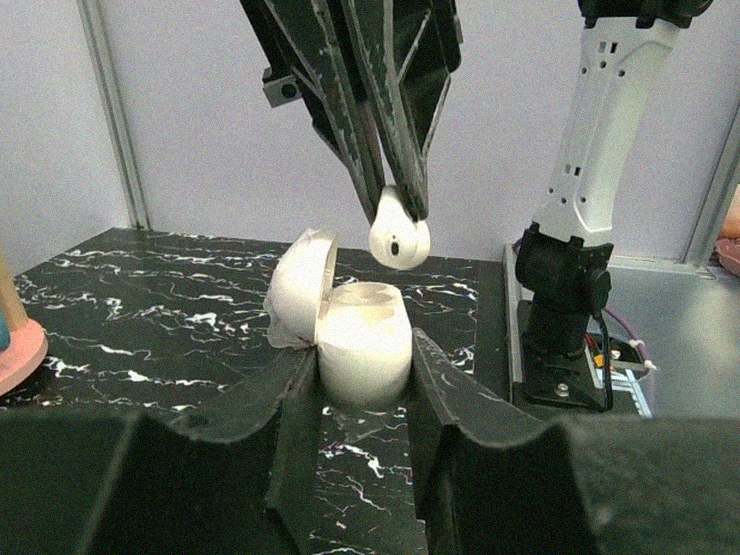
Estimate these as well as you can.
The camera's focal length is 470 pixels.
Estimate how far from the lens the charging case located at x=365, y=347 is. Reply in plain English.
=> Around 10.9cm.
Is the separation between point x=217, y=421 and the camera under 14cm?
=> yep
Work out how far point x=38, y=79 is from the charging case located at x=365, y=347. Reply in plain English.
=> 87.0cm
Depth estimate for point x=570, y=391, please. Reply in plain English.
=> I'd say 46.8cm.
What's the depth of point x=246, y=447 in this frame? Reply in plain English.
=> That's 6.1cm.
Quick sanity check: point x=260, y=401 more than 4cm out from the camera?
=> yep
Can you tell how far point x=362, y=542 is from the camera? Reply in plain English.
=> Point x=362, y=542 sits about 34.0cm away.
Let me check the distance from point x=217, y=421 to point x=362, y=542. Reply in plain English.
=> 31.6cm or so.
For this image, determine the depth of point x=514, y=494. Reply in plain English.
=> 5.0cm, roughly.
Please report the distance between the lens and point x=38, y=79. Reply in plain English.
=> 72.6cm or so.
